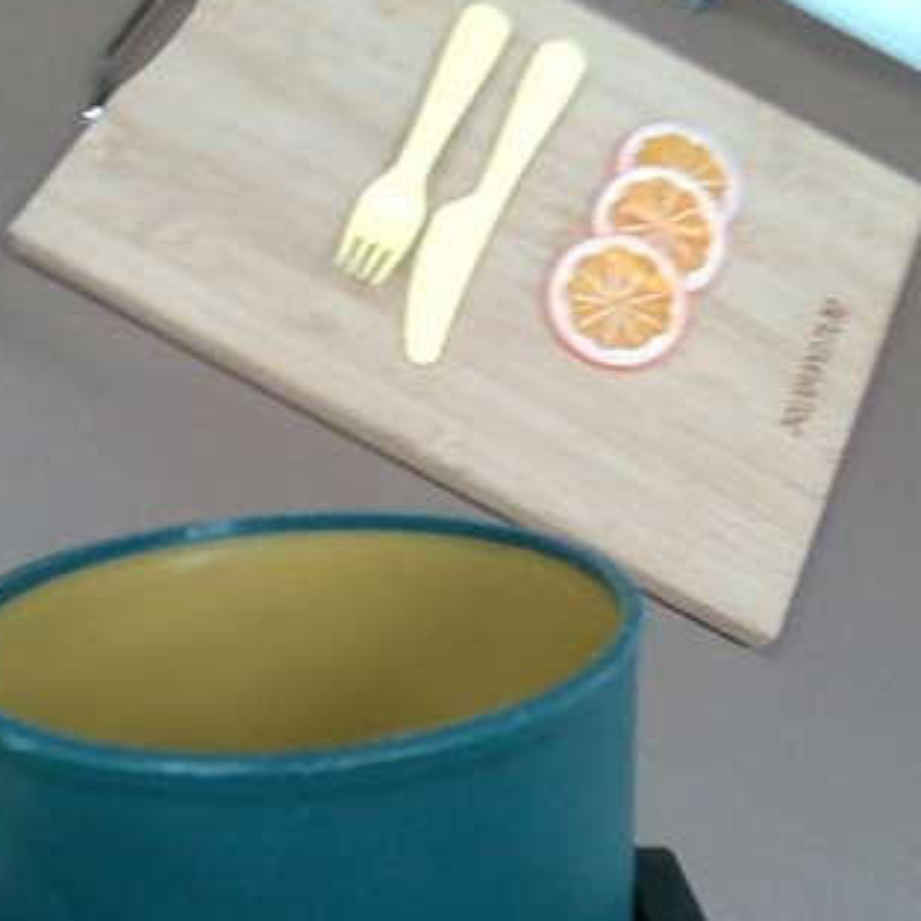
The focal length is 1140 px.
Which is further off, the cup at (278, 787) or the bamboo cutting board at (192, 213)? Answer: I'd go with the bamboo cutting board.
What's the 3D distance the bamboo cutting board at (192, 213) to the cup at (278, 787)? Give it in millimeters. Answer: That's roughly 378 millimeters.
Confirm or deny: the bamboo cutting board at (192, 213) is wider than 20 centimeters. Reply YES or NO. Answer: YES
